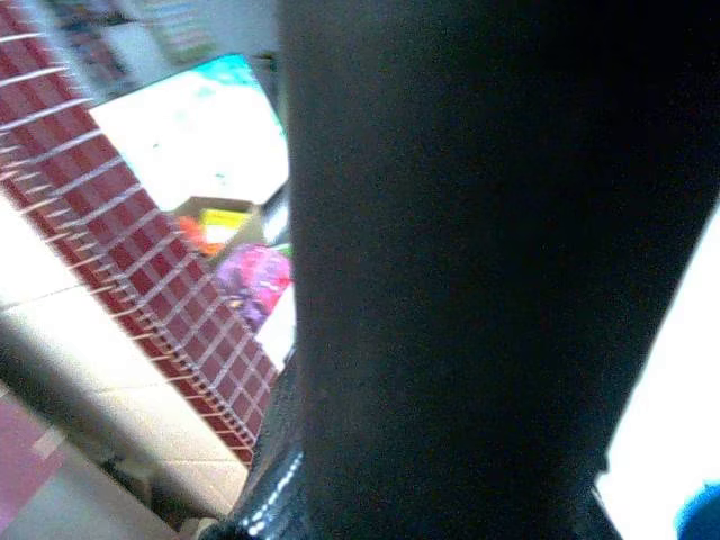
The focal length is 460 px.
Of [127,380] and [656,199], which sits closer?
[656,199]

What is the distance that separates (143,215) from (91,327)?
0.711 feet

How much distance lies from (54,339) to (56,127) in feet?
1.35

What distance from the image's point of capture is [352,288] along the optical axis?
0.200 feet

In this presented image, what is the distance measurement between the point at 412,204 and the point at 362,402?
0.097 ft

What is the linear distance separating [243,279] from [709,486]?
2.853ft

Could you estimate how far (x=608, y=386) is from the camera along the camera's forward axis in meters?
0.06

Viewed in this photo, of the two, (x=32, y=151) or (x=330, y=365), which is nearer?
(x=330, y=365)

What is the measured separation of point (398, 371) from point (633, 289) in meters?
0.03

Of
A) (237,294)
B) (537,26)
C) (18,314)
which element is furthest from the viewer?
(237,294)

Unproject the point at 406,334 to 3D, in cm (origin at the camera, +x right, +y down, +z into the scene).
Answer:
(0.7, 0.9, 6.2)

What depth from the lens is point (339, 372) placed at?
0.07m

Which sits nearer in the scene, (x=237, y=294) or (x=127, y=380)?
(x=127, y=380)

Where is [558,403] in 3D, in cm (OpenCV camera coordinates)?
(2.8, 1.9, 6.3)

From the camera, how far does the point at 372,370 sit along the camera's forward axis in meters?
0.06

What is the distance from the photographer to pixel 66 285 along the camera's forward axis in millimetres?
721

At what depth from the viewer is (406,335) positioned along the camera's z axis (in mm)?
62

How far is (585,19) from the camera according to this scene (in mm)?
47

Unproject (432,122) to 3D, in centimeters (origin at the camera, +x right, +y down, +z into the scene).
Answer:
(0.8, -1.6, 5.1)

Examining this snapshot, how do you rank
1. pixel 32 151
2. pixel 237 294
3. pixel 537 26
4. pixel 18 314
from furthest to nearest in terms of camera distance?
pixel 237 294 > pixel 18 314 > pixel 32 151 > pixel 537 26

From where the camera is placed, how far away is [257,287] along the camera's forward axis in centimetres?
103.8

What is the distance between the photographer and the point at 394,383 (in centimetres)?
6.4
